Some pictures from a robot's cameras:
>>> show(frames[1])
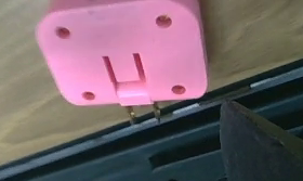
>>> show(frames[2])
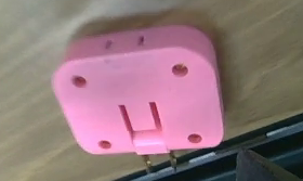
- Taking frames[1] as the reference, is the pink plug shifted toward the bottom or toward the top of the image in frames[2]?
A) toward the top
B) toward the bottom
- B
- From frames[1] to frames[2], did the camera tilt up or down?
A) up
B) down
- A
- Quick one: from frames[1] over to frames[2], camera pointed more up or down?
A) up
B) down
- A
